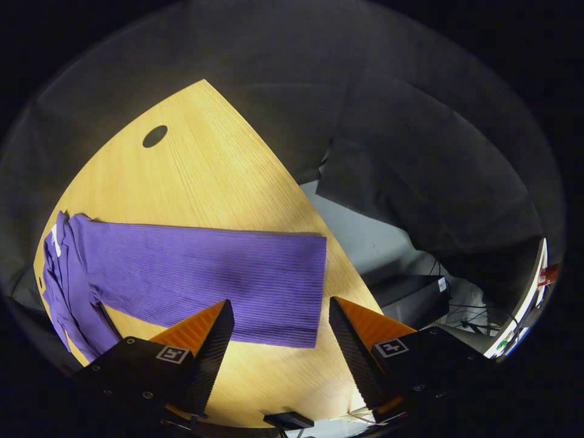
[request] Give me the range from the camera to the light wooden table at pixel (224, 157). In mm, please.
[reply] Approximately 224 mm.
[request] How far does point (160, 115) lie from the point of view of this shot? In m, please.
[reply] Approximately 0.271 m.
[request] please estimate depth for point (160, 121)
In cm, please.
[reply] Approximately 26.4 cm.
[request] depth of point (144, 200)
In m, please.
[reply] Approximately 0.215 m.
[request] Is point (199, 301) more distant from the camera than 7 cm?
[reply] Yes.
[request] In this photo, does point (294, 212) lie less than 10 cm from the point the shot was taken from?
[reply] No.
